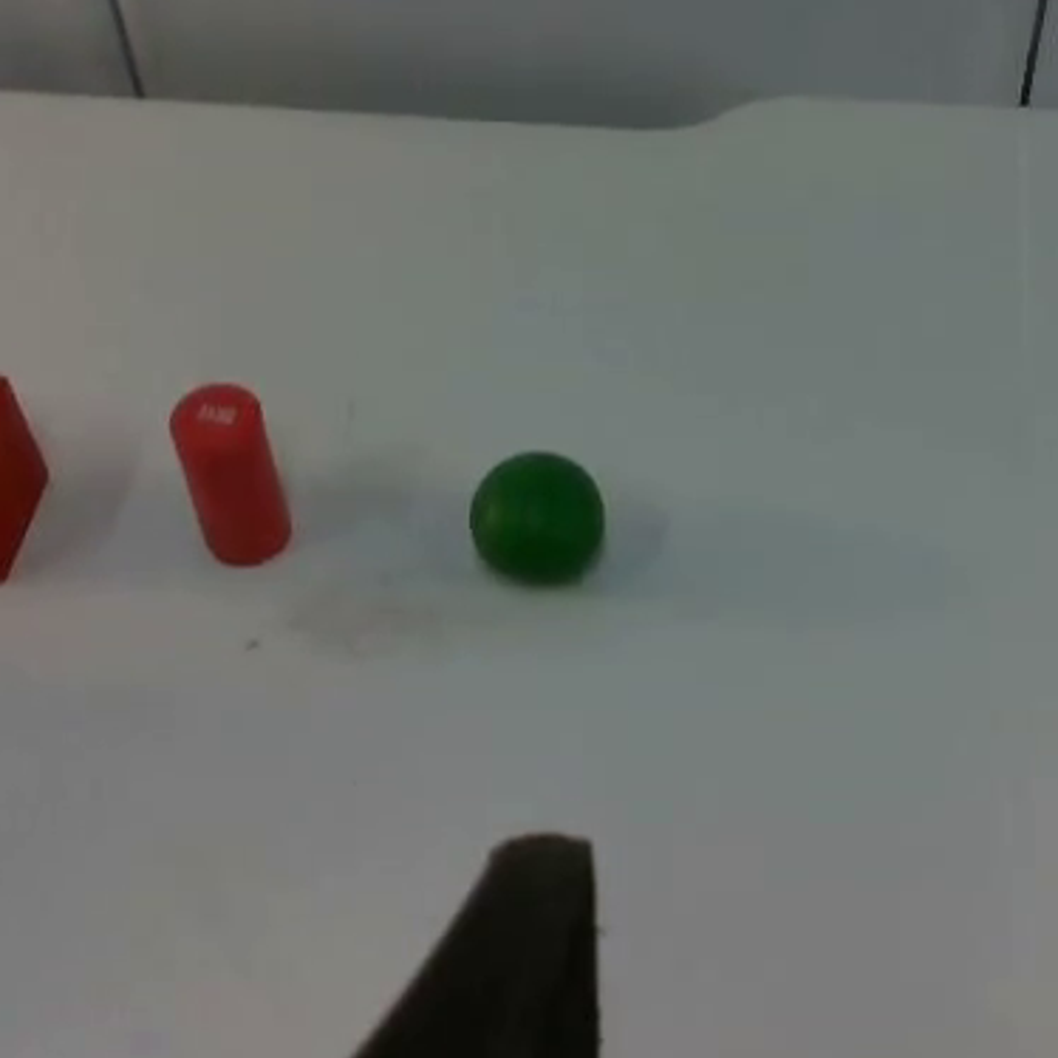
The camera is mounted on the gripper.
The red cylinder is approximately 2.7cm in width.
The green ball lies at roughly 55.1cm from the camera.
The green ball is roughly 4.3cm across.
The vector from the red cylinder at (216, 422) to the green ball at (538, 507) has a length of 10.4cm.
